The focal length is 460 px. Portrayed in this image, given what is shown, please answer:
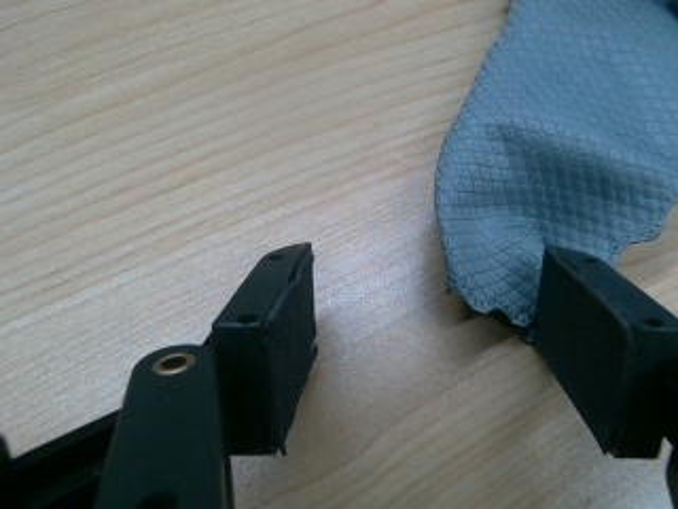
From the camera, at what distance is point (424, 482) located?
9.1 cm

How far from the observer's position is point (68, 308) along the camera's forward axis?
4.66 inches

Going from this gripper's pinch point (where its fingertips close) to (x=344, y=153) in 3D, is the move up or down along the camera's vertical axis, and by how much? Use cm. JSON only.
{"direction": "up", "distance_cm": 3.8}

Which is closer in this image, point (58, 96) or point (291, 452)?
point (291, 452)

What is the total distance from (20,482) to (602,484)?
98 millimetres

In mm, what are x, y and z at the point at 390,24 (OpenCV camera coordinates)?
(20, -86, 170)

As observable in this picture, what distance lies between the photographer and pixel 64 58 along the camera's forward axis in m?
0.171

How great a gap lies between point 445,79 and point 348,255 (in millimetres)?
76

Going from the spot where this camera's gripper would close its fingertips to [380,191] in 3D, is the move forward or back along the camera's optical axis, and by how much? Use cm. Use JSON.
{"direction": "forward", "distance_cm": 1.8}

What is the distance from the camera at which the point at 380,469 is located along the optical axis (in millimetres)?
93

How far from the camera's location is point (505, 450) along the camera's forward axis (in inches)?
3.65

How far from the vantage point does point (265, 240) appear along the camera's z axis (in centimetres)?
12.4

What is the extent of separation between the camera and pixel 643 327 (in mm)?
61

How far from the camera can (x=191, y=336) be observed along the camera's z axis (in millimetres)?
112

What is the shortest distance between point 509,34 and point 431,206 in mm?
48

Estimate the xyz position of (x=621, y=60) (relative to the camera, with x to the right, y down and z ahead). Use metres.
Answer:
(0.070, -0.048, 0.107)

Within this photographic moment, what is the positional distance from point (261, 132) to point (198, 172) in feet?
0.076

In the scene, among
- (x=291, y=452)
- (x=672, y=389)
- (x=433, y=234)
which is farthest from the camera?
(x=433, y=234)

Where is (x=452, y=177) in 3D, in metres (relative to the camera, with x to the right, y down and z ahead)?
(0.023, -0.015, 0.090)

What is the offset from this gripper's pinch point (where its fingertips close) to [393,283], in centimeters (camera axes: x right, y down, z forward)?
(-0.7, 0.0, 0.3)

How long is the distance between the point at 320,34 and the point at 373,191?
2.98 inches

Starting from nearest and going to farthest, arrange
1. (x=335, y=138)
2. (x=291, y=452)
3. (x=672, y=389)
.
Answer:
(x=672, y=389) < (x=291, y=452) < (x=335, y=138)

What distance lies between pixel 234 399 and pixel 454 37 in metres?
0.150

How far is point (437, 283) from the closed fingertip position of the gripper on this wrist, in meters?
0.005

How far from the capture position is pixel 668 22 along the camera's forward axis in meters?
0.119

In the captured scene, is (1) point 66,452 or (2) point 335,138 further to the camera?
(2) point 335,138

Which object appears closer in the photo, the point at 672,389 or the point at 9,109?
the point at 672,389
